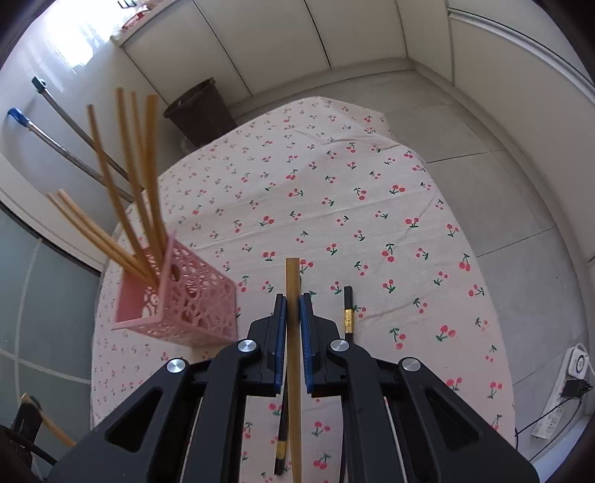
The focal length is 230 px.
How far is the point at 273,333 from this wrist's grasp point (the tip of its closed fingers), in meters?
0.045

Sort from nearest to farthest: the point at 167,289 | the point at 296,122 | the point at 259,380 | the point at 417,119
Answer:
the point at 259,380
the point at 167,289
the point at 296,122
the point at 417,119

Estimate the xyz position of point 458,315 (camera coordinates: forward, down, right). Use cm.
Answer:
(14.7, 5.7, 13.6)

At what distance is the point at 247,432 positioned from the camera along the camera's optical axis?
15.8 centimetres

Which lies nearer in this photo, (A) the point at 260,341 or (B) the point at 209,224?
(A) the point at 260,341

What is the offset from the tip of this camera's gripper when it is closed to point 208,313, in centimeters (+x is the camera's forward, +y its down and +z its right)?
(5.2, 2.1, -7.4)

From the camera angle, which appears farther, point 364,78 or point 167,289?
point 364,78

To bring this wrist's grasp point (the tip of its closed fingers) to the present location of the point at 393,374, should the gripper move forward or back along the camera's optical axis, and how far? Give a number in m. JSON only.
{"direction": "back", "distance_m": 0.065}

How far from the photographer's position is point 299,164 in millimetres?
279

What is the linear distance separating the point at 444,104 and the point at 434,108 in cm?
6.7

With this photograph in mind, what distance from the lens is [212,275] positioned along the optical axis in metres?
0.208

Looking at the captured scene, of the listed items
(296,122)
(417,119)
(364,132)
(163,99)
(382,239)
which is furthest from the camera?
(163,99)

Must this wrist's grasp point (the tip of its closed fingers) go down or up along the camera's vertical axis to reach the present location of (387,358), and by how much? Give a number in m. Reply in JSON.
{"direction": "down", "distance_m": 0.053}

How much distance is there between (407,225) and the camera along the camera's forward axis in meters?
0.201

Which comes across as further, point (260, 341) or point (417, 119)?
point (417, 119)

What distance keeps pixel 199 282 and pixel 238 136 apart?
1.009 feet

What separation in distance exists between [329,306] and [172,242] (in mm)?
141

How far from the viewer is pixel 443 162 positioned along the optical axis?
19.93 inches

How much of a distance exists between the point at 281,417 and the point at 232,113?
47.83 inches

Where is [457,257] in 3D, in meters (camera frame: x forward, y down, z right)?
(0.168, 0.010, 0.148)

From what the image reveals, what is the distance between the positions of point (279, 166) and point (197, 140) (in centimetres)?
74.1

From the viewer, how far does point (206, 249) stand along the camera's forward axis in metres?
0.281

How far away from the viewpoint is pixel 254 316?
0.215m

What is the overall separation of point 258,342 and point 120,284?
16.8 centimetres

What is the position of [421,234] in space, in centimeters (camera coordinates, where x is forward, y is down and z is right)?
(19.1, -1.0, 12.1)

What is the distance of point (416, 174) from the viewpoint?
0.737 ft

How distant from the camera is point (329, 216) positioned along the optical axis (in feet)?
0.777
